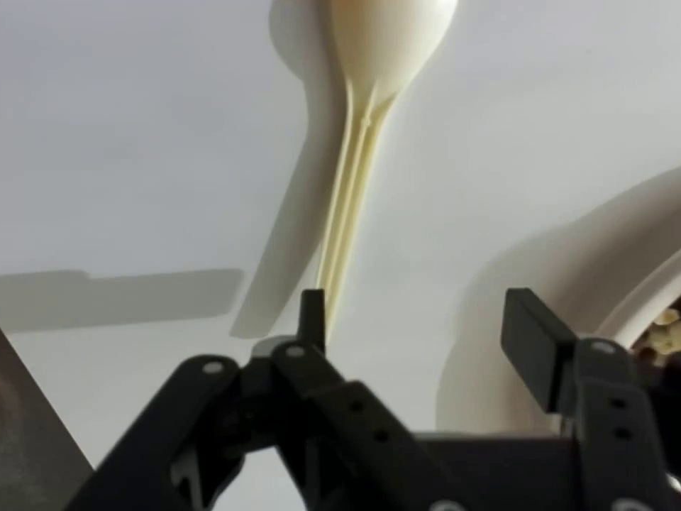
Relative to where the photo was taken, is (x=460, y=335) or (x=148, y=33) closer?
(x=148, y=33)

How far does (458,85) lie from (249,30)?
0.068 meters

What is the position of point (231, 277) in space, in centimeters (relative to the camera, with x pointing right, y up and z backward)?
(-4.2, -0.9, -19.9)

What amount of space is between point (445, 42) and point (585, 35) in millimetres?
44

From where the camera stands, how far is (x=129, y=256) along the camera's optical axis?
19.1 cm

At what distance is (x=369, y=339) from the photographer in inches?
8.64

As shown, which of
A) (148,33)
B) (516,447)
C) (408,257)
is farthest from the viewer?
(408,257)

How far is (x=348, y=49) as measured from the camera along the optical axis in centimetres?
15.8

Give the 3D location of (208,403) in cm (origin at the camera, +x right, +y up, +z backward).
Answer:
(-2.7, -3.0, -10.3)

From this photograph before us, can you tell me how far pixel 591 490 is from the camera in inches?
2.94

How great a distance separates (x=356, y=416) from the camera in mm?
93

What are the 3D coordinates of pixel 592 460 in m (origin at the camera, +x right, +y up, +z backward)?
(0.038, -0.031, -0.080)

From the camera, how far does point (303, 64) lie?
0.163m

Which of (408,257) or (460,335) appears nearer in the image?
(408,257)

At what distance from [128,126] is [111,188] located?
23mm

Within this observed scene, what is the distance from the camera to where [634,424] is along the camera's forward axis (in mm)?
92

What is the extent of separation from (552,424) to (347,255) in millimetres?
129

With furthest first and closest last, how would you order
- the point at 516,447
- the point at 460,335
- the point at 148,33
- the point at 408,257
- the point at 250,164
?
the point at 460,335 → the point at 408,257 → the point at 250,164 → the point at 148,33 → the point at 516,447

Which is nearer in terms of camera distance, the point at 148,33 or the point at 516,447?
the point at 516,447

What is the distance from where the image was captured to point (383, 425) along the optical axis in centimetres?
9.1

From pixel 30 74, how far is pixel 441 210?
5.61 inches

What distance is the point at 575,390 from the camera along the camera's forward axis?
10.6 centimetres
